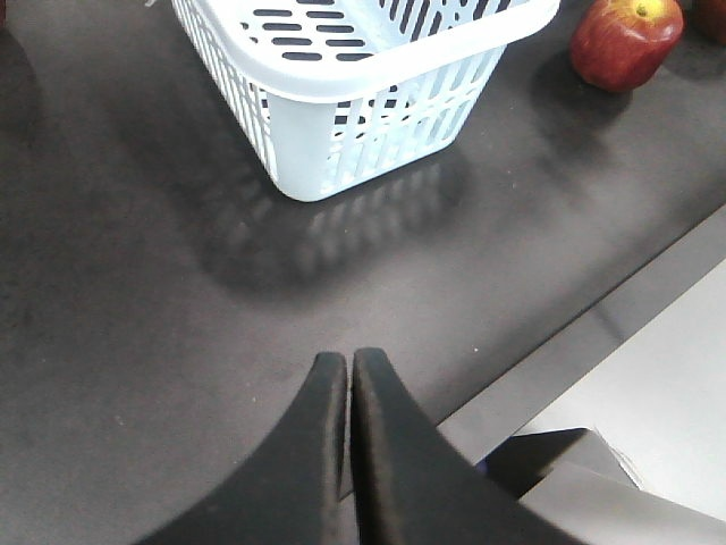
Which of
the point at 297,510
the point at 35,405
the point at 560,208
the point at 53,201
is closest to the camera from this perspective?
the point at 297,510

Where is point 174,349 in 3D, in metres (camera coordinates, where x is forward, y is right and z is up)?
(0.340, -0.110, -0.061)

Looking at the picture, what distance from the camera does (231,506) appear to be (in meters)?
0.064

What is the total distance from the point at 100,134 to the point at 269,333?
19.8 cm

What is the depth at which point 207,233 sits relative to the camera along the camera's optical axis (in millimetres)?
379

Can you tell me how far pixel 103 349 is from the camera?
0.336 metres

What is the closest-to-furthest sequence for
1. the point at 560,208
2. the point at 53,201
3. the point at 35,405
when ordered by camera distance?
1. the point at 35,405
2. the point at 53,201
3. the point at 560,208

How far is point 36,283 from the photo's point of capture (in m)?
0.352

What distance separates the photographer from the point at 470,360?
0.352 meters

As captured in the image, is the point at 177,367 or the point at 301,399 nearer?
the point at 301,399

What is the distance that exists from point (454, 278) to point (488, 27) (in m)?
0.162

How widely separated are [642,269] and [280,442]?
33.3cm

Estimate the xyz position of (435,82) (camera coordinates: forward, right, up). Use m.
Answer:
(0.336, 0.047, 0.099)

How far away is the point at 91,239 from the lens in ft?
1.212

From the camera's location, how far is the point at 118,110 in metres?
0.421

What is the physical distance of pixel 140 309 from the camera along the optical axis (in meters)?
0.350

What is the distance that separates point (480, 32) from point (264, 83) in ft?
0.371

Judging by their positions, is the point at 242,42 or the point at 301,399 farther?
the point at 242,42

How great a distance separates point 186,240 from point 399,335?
0.508 ft

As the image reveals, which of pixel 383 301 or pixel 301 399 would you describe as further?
pixel 383 301

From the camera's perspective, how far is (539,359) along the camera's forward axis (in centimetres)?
30.0

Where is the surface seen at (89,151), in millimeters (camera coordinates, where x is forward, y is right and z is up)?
(401, -190, 69)

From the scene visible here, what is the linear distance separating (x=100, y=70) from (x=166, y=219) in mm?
148
